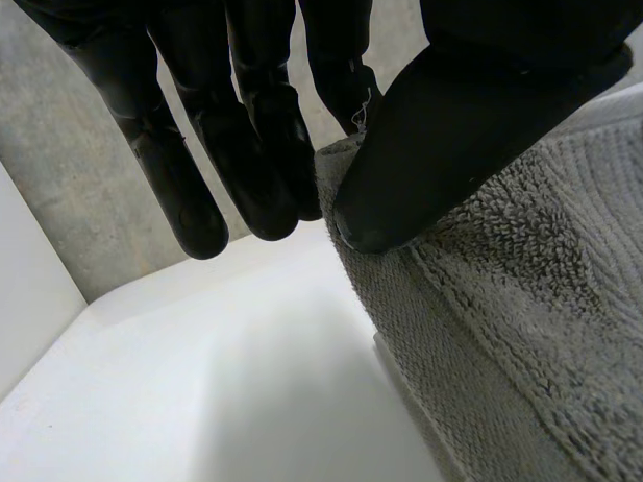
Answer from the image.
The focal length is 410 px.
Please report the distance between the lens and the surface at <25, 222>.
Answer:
0.491 m
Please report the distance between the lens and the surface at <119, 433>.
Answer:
0.243 m
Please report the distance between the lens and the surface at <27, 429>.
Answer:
0.287 m
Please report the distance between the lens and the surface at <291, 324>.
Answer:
0.301 m
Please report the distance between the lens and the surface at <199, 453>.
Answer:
0.204 m
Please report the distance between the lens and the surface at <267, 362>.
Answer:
0.262 m
